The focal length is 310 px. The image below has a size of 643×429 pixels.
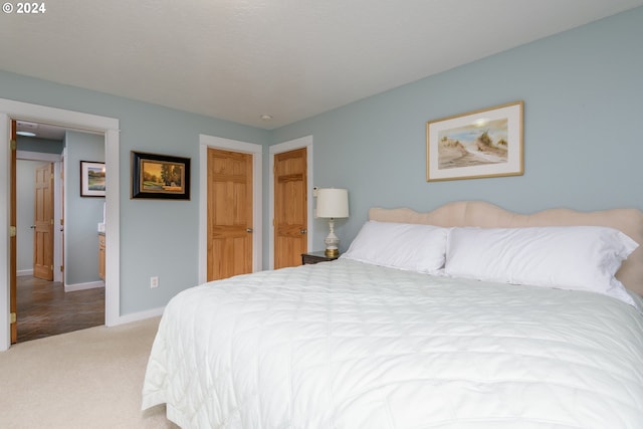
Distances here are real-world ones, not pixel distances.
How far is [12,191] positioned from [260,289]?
2762mm

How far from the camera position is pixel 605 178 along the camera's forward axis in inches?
78.4

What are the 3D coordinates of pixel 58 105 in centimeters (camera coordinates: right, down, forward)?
(-248, -103, 296)

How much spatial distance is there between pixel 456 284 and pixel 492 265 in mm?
295

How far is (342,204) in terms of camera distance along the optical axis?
335cm

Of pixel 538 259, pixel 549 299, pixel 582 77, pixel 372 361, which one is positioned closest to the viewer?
pixel 372 361

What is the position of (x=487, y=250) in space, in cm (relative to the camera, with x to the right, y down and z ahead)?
(104, 23, 196)

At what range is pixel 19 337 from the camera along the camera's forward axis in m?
2.99

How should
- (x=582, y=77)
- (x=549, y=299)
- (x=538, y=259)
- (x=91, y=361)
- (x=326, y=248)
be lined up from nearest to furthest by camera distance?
(x=549, y=299)
(x=538, y=259)
(x=582, y=77)
(x=91, y=361)
(x=326, y=248)

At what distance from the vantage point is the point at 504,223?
2.31m

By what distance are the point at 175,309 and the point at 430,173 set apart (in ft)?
7.52

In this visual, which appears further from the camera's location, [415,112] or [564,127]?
[415,112]

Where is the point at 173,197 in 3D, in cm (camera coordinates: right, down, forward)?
(-176, -20, 372)

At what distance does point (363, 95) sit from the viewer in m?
3.33

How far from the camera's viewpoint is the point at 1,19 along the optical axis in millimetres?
2010

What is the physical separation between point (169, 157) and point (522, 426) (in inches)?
154

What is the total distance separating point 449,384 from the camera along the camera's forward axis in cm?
75

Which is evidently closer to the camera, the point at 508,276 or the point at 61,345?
the point at 508,276

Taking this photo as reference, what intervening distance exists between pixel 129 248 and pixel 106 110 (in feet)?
4.81

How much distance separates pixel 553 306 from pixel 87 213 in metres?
5.97

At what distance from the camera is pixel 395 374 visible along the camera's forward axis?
0.80m

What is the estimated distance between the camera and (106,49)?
2359mm

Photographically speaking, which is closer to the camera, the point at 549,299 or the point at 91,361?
the point at 549,299
